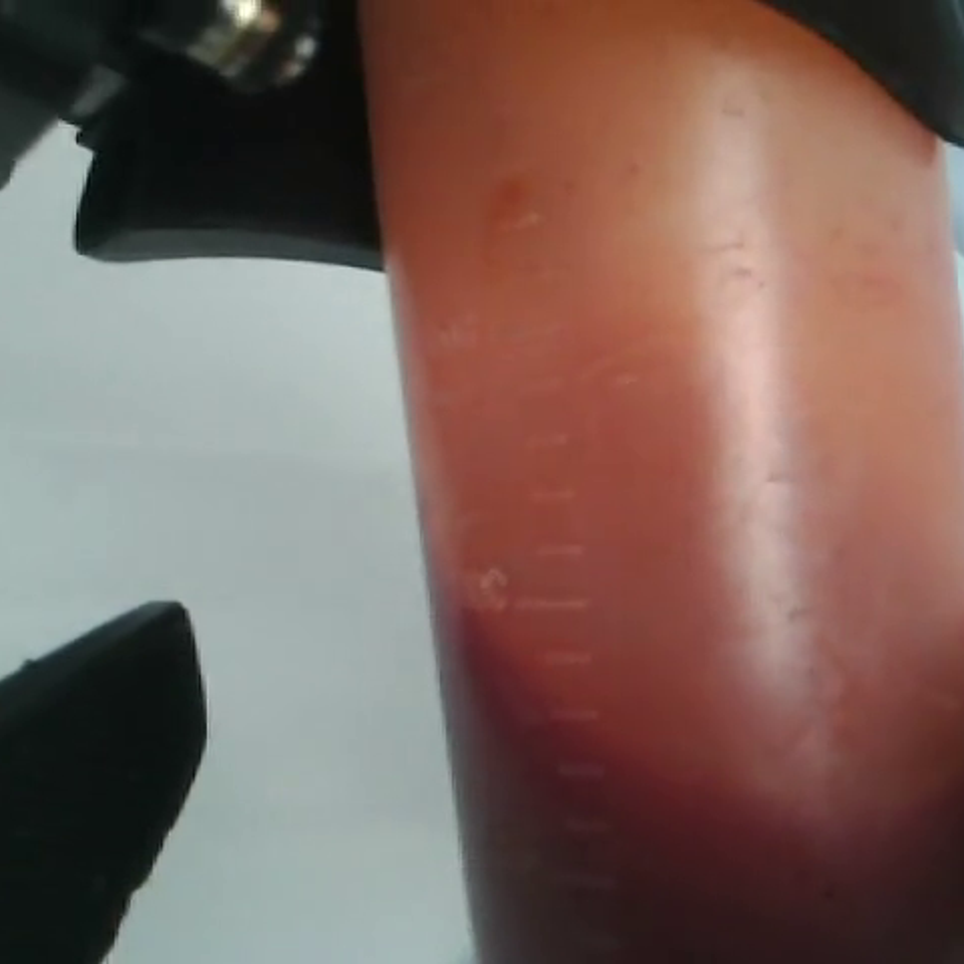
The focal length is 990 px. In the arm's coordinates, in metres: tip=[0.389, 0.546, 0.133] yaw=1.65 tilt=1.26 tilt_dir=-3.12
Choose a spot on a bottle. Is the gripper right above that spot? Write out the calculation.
Bottle: at (665, 221)
Spot straight below the gripper: (599, 719)
Gap right in the picture ≈ -0.009 m (measured parallel to the ground, though from here the point appears right of the landing spot)
Gap up in the picture ≈ 0.000 m
Picture right, in the arm's axes = (cos(yaw), sin(yaw)) = (cos(1.65), sin(1.65)) = (-0.079, 0.997)
Picture up, in the arm's axes = (-sin(yaw), cos(yaw)) = (-0.997, -0.079)
Move = gap right × picture right + gap up × picture up = -0.009 × (-0.079, 0.997) + 0.000 × (-0.997, -0.079) = (0.001, -0.009) m
Goal = tip + move = (0.389, 0.546) + (0.001, -0.009) = (0.390, 0.537) m
Length of the move = √(0.001² + (-0.009)²) = 0.009 m
Lined up (within 0.02 m)? 0.009 < 0.02, so yes
